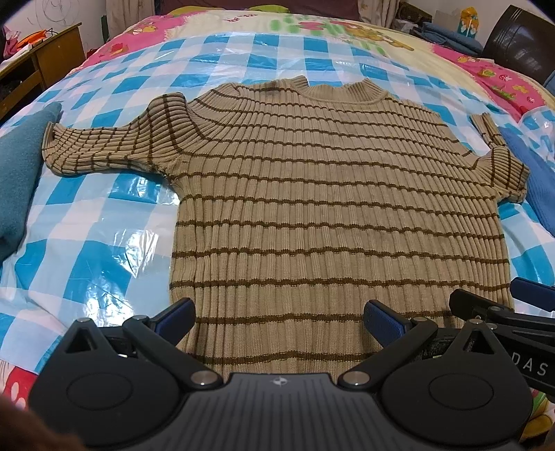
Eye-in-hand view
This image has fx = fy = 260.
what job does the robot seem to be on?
It seems to be handling or folding a garment laid out flat.
How far away does the blue-and-white checked plastic sheet at (96, 250) sit from the point where this was shot? Round it. Say it as you would aloud.
Eighteen centimetres
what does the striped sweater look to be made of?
It looks like a ribbed knit fabric.
which one is more distant point (293, 166) or point (272, 244)
Point (293, 166)
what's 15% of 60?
15% of 60 is 9.
Which is farther from the spot the photo was taken from, point (410, 168) or point (454, 62)?
Point (454, 62)
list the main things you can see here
striped sweater, checked sheet, floral bedding, blue cushions or folded cloth, black gripper
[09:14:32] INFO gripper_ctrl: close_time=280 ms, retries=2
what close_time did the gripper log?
280 ms
